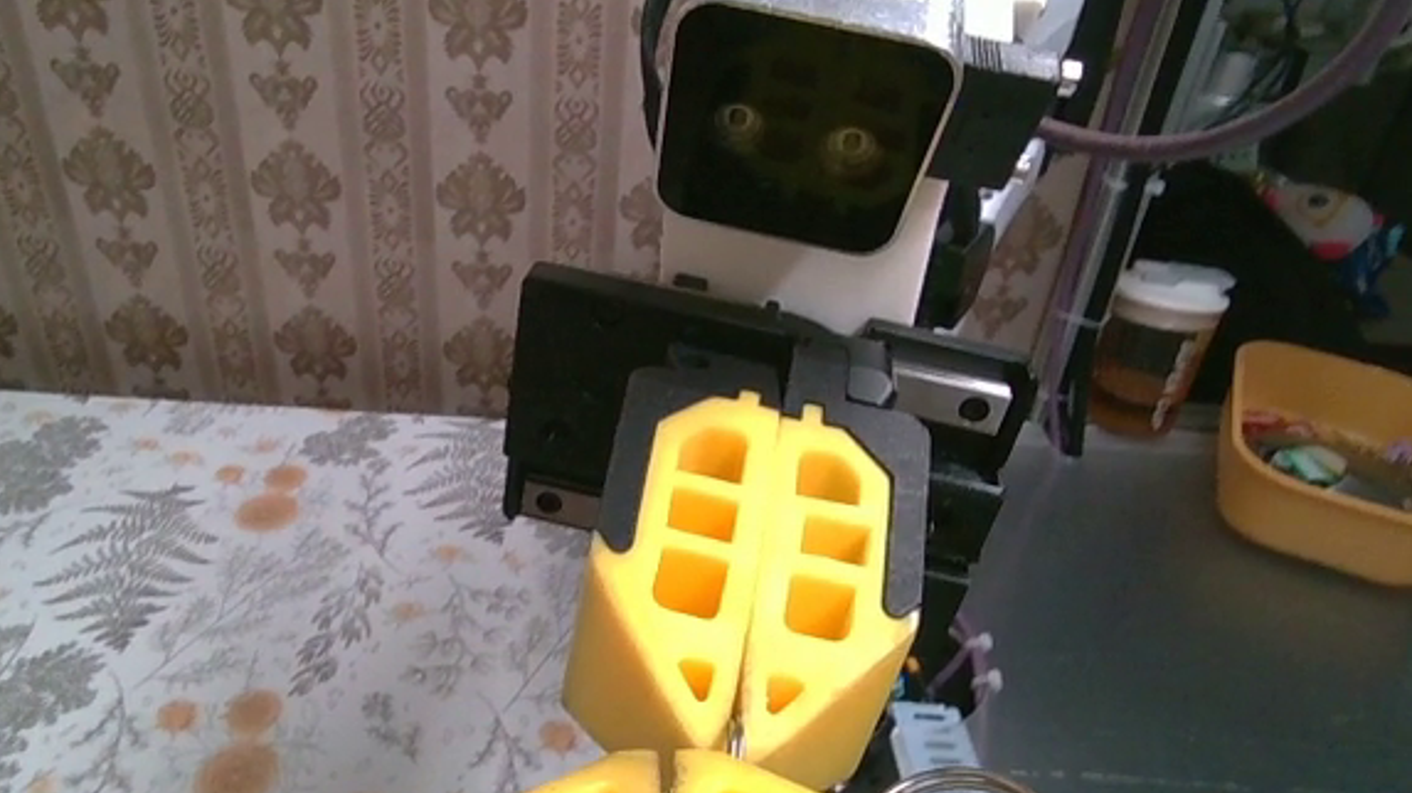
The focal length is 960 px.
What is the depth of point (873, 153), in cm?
14.9
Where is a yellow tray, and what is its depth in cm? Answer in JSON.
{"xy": [1346, 533], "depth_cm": 64.9}
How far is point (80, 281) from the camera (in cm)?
77.6
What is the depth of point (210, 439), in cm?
71.9
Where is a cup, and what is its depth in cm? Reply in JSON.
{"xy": [1166, 311], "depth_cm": 75.1}
